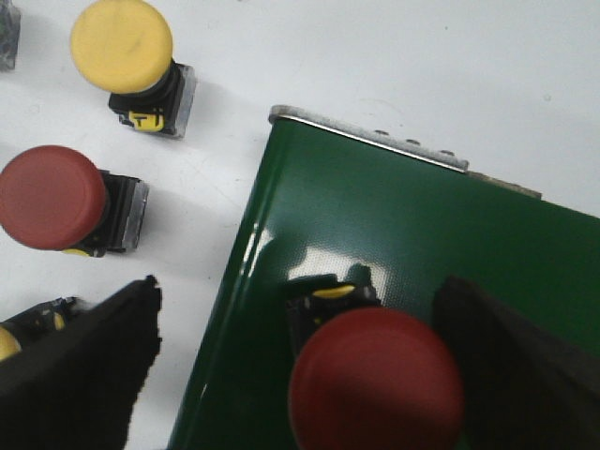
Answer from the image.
Say the depth of the yellow button near (132, 56). Answer in cm. Roughly is fine. Write numbers in words. -> Eighteen centimetres.
Check whether the distance from the camera to the white worktop near (394, 56) is below 54 centimetres. Answer yes or no. -> Yes.
Compare the red button near (375, 388) with the point at (397, 47): which one is closer to the camera? -> The red button near (375, 388).
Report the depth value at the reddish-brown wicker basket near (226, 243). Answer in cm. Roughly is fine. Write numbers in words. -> Not in the image.
